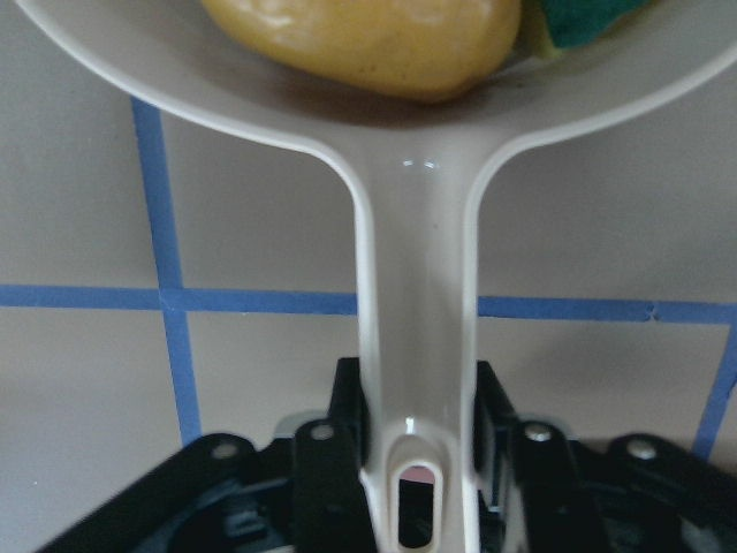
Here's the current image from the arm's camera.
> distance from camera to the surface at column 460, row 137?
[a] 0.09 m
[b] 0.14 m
b
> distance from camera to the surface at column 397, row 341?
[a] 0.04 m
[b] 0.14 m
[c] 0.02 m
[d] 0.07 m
b
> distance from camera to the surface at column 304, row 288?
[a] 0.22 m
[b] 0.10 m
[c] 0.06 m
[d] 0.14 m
a
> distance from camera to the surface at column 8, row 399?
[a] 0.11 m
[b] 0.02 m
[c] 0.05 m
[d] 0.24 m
d
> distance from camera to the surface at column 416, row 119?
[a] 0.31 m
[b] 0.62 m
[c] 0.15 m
c
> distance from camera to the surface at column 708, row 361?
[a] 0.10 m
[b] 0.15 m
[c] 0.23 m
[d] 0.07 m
c
